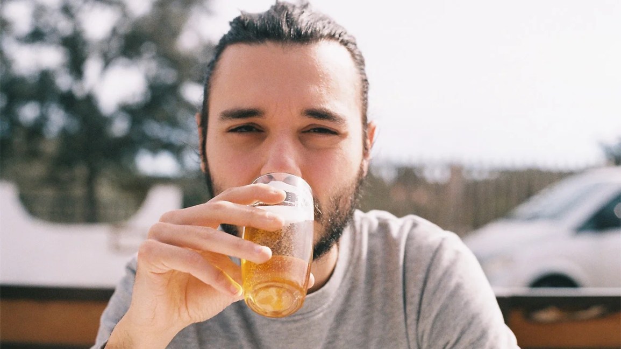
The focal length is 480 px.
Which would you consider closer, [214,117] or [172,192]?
[214,117]

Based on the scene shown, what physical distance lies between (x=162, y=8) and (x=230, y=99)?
1305cm

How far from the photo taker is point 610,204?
4.61 meters

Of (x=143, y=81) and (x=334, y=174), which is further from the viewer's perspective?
(x=143, y=81)

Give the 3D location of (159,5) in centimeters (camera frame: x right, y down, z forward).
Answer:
(-411, -459, 1313)

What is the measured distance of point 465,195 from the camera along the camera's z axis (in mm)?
7109

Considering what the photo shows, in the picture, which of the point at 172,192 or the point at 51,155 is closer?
the point at 172,192

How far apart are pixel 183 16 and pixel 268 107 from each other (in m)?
13.2

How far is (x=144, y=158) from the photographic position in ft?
42.5

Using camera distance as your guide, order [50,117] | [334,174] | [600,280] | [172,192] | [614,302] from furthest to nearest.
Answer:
[50,117] → [172,192] → [600,280] → [614,302] → [334,174]

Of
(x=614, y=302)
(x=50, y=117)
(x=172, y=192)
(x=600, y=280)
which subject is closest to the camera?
(x=614, y=302)

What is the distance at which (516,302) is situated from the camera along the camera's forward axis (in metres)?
2.07

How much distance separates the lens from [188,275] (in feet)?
4.08

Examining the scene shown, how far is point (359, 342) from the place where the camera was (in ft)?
4.63

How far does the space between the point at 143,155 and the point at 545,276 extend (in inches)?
428

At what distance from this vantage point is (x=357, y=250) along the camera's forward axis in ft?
5.25

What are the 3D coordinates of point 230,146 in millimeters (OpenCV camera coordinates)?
(-232, -82, 1396)

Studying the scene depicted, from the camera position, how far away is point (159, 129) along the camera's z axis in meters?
13.0

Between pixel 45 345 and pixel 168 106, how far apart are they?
11.5 meters

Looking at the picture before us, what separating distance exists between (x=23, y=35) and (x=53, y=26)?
2.44 ft

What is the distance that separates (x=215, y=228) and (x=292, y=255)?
20 cm

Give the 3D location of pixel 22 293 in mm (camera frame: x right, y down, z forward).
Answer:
(-1281, 527, 2145)

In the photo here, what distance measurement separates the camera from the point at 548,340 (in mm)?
2117
